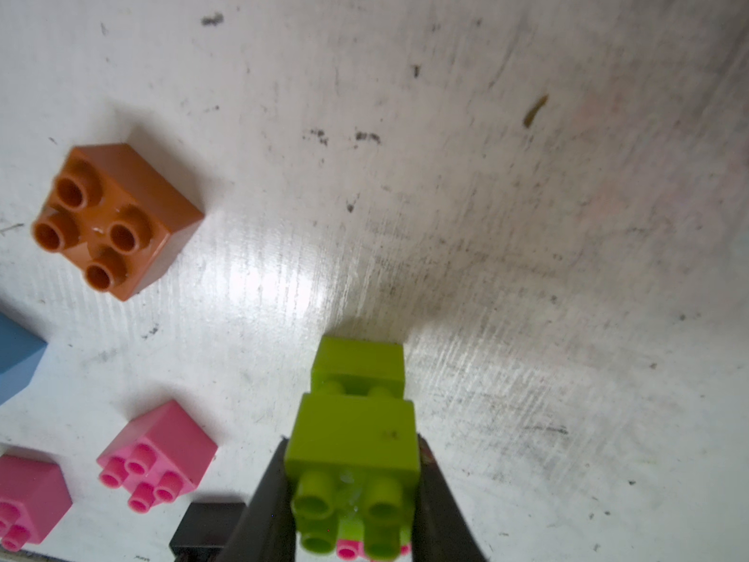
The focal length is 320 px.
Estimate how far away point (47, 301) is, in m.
0.126
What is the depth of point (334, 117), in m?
0.096
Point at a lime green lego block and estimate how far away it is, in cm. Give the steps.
Pixel: (362, 365)
Edges: (313, 363), (404, 370)
Size in pixels = √((404 - 313)² + (370 - 363)²) = 91 px
Real size ≈ 3.1 cm
Depth = focal length × real size / size in pixels = 320 × 3.1 / 91 = 10.9 cm
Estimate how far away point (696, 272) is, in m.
0.106
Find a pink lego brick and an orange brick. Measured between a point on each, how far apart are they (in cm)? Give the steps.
Pink lego brick: at (160, 454), depth ≈ 12.9 cm
Orange brick: at (118, 220), depth ≈ 8.9 cm
Gap across the image ≈ 8.3 cm
Depth gap = 12.9 - 8.9 = 4.0 cm
Distance = √(gap across the image² + depth gap²) = √(8.3² + 4.0²) = 9.2 cm
